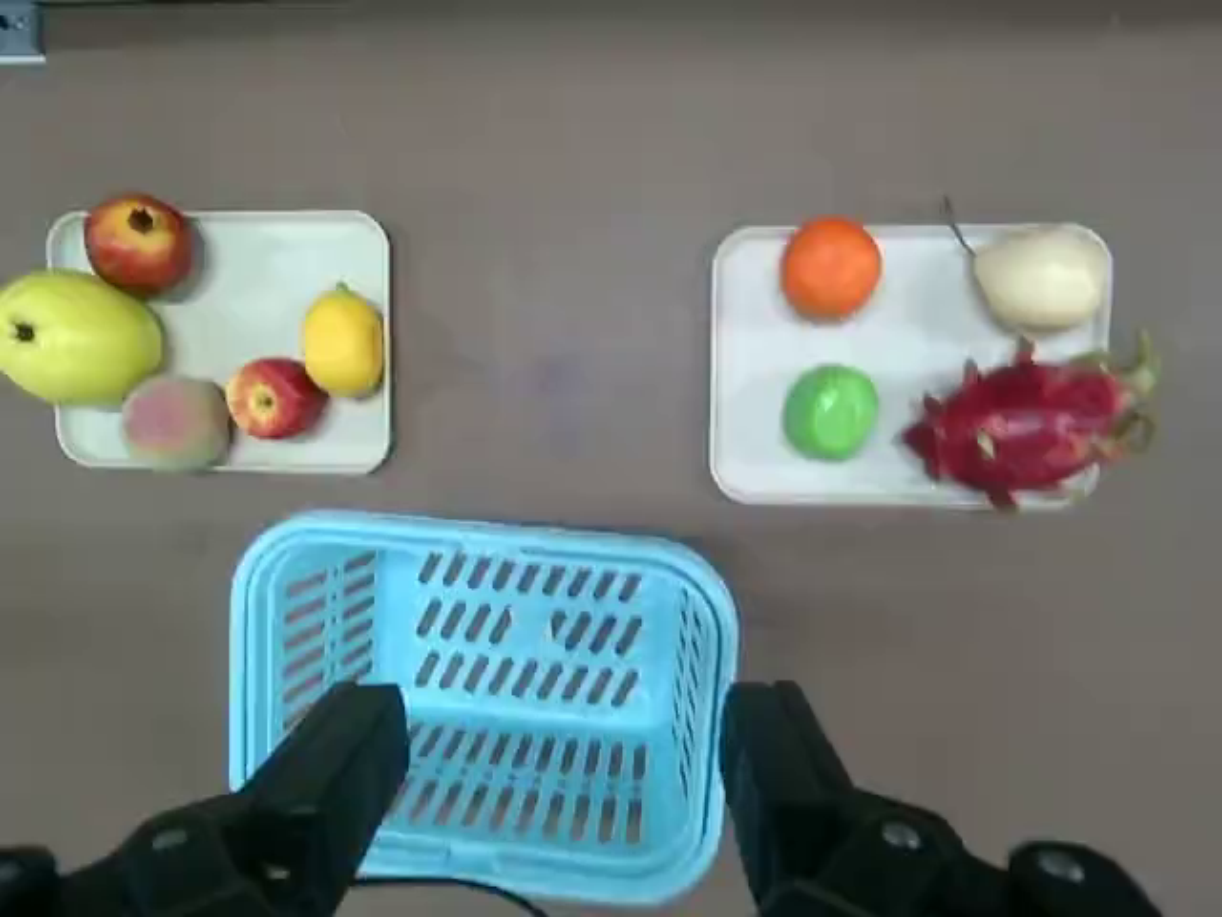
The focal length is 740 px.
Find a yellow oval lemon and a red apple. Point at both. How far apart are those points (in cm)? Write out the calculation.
Yellow oval lemon: pixel (340, 333), depth ≈ 56.9 cm
Red apple: pixel (273, 396), depth ≈ 58.3 cm
Difference in the image plane ≈ 7.5 cm
Depth difference = 58.3 − 56.9 = 1.4 cm
Total distance = √(difference in the image plane² + depth difference²) = √(7.5² + 1.4²) = 7.6 cm
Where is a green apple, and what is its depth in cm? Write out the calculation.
Position in the image: (79, 342)
Edge pixels: (81, 274), (81, 404)
Size in pixels = 404 − 274 = 130 px
Actual size ≈ 10.3 cm
Distance from the camera = focal length × actual size / size in pixels = 740 × 10.3 / 130 = 58.6 cm
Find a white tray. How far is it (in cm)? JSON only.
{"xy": [264, 262], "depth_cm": 62.7}
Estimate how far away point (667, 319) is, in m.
0.60
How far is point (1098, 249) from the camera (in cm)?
52.1
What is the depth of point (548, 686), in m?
0.64
